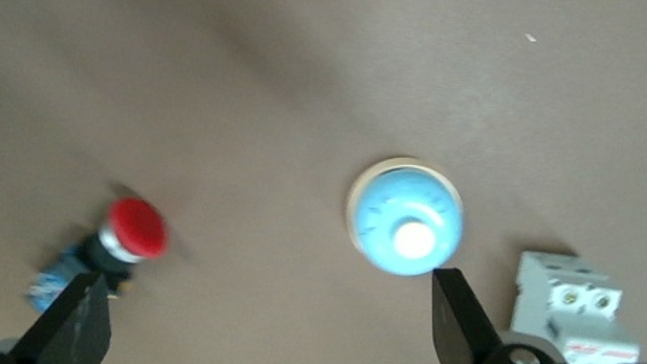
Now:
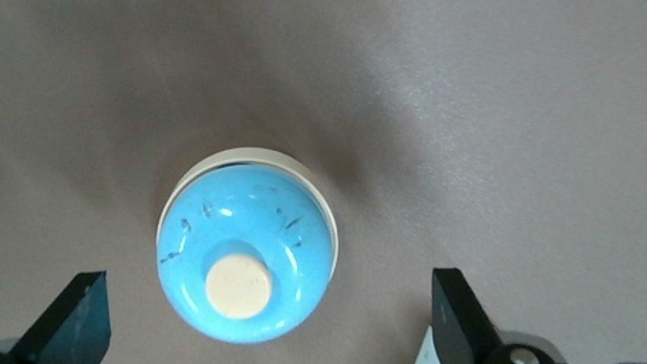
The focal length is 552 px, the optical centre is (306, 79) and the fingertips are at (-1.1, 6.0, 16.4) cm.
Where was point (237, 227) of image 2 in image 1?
[406, 207]
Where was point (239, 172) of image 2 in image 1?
[399, 175]
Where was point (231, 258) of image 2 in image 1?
[406, 225]
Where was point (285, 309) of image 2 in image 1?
[441, 249]
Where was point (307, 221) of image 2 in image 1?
[444, 197]
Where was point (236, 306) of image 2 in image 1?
[414, 251]
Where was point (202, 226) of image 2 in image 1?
[386, 210]
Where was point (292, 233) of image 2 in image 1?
[437, 205]
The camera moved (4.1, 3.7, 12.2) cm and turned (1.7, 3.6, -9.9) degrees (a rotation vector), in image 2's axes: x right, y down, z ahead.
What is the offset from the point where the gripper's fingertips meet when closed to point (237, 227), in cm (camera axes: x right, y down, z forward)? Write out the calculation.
Same point in image 1: (406, 207)
Lens distortion: small
Without the rotation = (406, 207) rotated by (-1.7, -3.6, 9.9) degrees = (347, 236)
Parallax in x = 347 - 237 = 110 px
Pixels from centre = 347 - 306 = 41 px
Depth = (focal length × move right - pixels from centre × move ahead) / parallax = (552 × 4.1 - 41 × 12.2) / 110 = (2263.2 - 500.2) / 110 = 1763 / 110 = 16.0 cm
Right of the camera = (x - centre x) × depth / focal length = (237 - 306) × 16.0 / 552 = -2.0 cm
Down from the camera = (y - centre y) × depth / focal length = (227 - 79) × 16.0 / 552 = 4.3 cm
From the fingertips = (right, down, depth) - fingertips = (-2.0, 4.3, 16.0) - (-1.1, 6.0, 16.4) = (-0.9, -1.7, -0.4) cm
Between the fingers? maybe
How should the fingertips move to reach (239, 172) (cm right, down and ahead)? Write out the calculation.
Same point in image 1: (399, 175)
Lens distortion: small
Without the rotation = (399, 175) rotated by (-1.7, -3.6, 9.9) degrees = (345, 203)
Parallax in x = 345 - 239 = 106 px
Pixels from centre = 345 - 306 = 39 px
Depth = (focal length × move right - pixels from centre × move ahead) / parallax = (552 × 4.1 - 39 × 12.2) / 106 = (2263.2 - 475.8) / 106 = 1787.4 / 106 = 16.9 cm
Right of the camera = (x - centre x) × depth / focal length = (239 - 306) × 16.9 / 552 = -2.1 cm
Down from the camera = (y - centre y) × depth / focal length = (172 - 79) × 16.9 / 552 = 2.8 cm
From the fingertips = (right, down, depth) - fingertips = (-2.1, 2.8, 16.9) - (-1.1, 6.0, 16.4) = (-1.0, -3.2, 0.5) cm
Between the fingers? no
